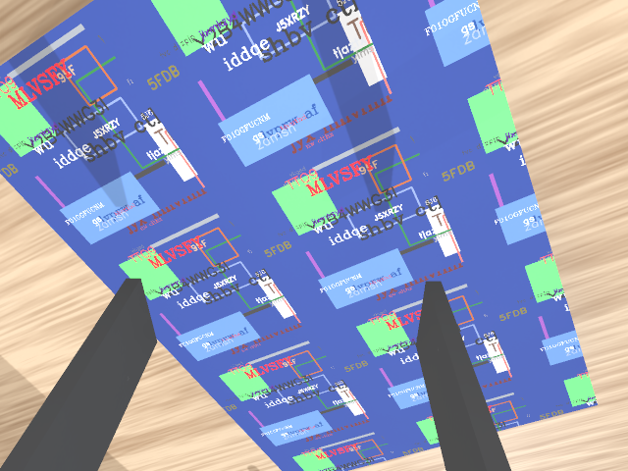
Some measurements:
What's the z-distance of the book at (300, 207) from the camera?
120 millimeters

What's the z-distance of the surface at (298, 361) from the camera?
151 millimeters

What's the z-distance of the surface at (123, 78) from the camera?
104 millimeters

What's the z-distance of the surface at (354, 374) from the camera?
154 millimeters

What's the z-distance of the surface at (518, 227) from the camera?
121 millimeters

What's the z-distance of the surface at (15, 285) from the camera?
164 millimeters

